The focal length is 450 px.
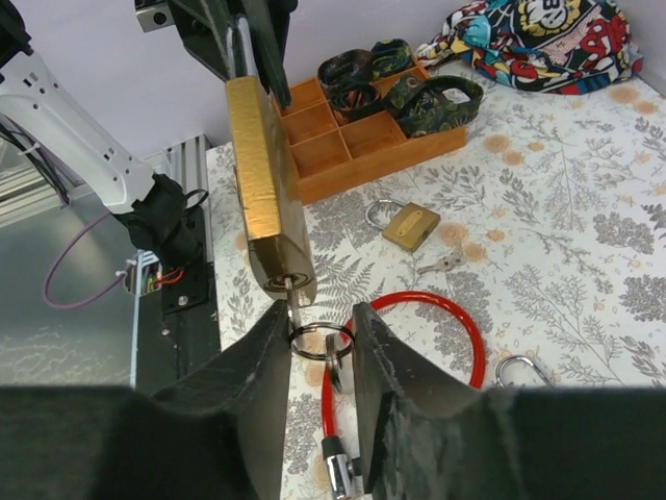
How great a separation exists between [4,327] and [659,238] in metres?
0.933

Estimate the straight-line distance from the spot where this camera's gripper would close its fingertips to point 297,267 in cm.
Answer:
1.8

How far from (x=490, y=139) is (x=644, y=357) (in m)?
0.371

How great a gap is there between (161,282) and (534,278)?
51.1 cm

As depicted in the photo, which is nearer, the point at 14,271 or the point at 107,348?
the point at 107,348

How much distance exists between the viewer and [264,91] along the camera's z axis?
170 mm

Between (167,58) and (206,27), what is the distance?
0.641 meters

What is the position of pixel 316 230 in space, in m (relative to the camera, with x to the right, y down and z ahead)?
(-0.024, -0.028, 0.664)

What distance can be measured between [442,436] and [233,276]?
62.5 centimetres

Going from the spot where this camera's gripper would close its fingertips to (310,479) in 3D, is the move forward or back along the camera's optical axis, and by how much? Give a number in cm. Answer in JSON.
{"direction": "forward", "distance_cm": 31.1}

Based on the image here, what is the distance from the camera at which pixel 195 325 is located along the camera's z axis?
614 mm

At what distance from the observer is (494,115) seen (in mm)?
718

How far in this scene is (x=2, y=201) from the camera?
3.053 feet

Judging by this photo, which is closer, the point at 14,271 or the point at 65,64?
the point at 65,64

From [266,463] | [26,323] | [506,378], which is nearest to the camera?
[266,463]

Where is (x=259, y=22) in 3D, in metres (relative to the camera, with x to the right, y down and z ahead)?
(-0.027, -0.084, 0.165)

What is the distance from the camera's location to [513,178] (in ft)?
2.071

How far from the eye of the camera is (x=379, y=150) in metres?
0.707

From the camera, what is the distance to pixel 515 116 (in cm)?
70.4

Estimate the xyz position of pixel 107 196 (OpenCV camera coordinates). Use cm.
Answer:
(-27.9, -6.6, 55.1)

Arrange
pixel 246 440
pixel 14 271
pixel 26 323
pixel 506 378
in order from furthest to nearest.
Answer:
pixel 14 271 > pixel 26 323 > pixel 506 378 > pixel 246 440

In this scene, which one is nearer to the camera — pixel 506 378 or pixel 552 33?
pixel 506 378

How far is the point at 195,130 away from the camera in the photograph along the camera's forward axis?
2.895 feet

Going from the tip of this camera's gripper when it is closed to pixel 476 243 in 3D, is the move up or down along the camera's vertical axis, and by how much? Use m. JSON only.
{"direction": "up", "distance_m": 0.029}

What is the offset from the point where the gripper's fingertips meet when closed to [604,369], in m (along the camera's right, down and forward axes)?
(0.279, 0.101, 0.307)

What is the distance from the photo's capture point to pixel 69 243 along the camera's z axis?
78.8 cm
